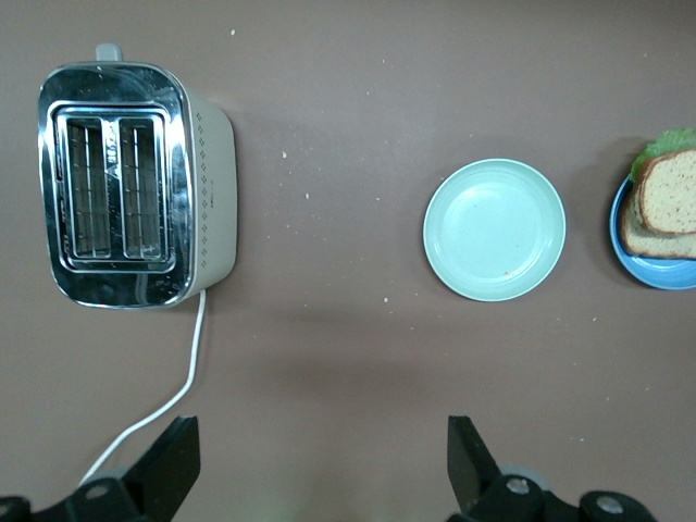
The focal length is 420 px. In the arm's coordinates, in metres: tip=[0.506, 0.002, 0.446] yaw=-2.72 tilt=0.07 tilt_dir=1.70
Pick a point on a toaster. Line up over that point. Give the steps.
Toaster: at (138, 169)
Spot straight below the gripper: (351, 259)
Gap right in the image ≈ -0.219 m
Gap up in the image ≈ 0.122 m
Image right, in the arm's axes = (cos(yaw), sin(yaw)) = (cos(-2.72), sin(-2.72)) = (-0.912, -0.409)
Image up, in the arm's axes = (-sin(yaw), cos(yaw)) = (0.409, -0.912)
Move = gap right × image right + gap up × image up = -0.219 × (-0.912, -0.409) + 0.122 × (0.409, -0.912) = (0.250, -0.022) m
New position = tip + move = (0.506, 0.002) + (0.250, -0.022) = (0.756, -0.020) m
Length of the move = √(0.250² + (-0.022)²) = 0.251 m
Lined up already (within 0.02 m)? 0.251 ≥ 0.02, so no
